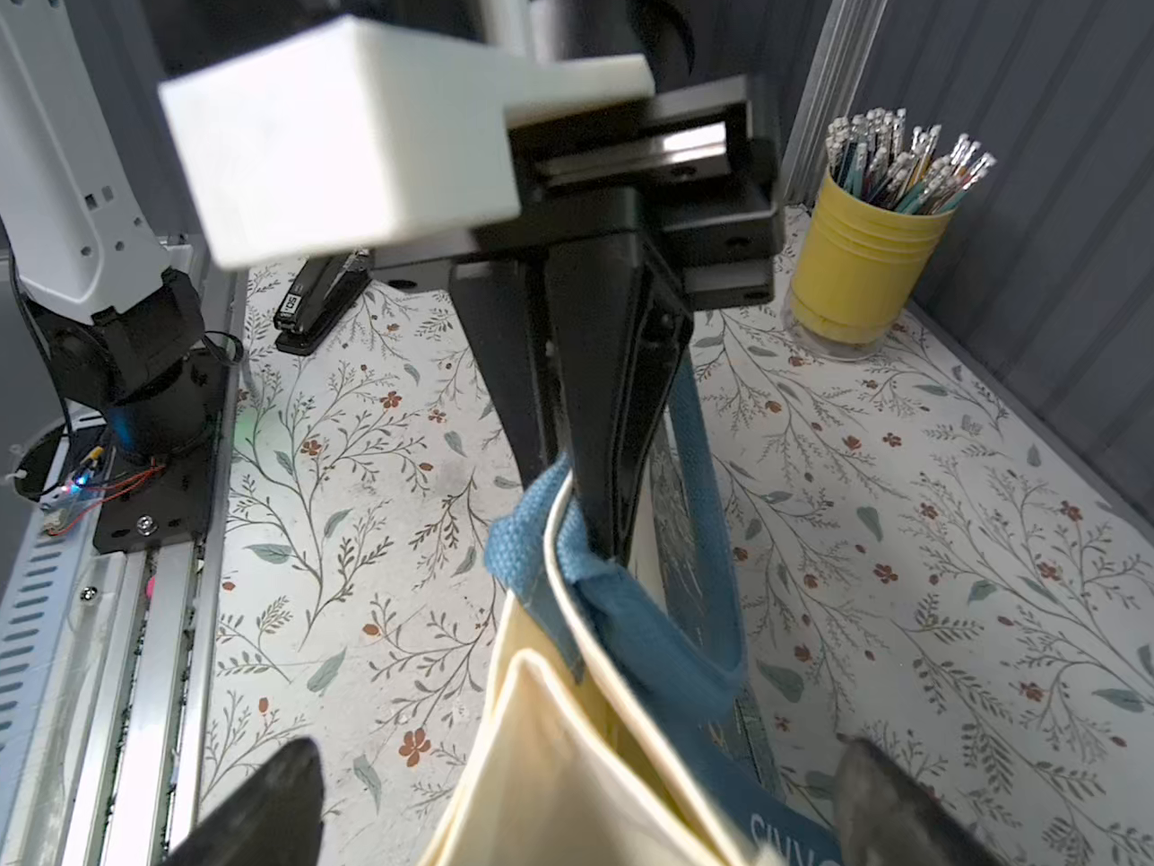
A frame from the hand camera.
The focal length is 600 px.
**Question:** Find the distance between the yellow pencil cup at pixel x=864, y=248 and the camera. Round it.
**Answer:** 53 cm

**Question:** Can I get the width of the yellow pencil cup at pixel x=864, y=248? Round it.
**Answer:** 10 cm

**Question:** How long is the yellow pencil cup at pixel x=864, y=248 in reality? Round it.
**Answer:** 14 cm

